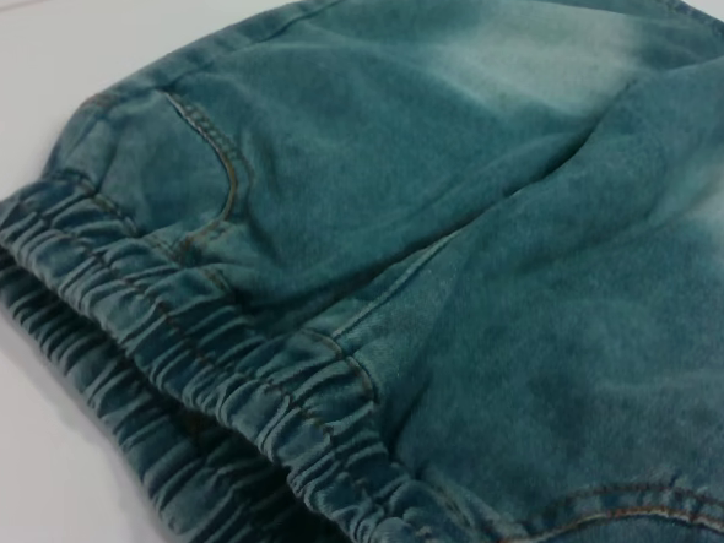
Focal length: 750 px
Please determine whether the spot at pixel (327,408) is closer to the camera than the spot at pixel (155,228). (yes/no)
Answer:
Yes.
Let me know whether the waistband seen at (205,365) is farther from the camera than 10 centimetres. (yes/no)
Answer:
Yes.
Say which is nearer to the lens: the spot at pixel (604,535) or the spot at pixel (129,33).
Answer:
Going with the spot at pixel (604,535).
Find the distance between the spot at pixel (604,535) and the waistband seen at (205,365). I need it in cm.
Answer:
Around 13.5 centimetres.
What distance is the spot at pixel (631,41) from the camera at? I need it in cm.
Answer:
48.7 centimetres from the camera.
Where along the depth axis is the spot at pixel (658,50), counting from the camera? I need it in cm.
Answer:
Looks like 48.7 centimetres.
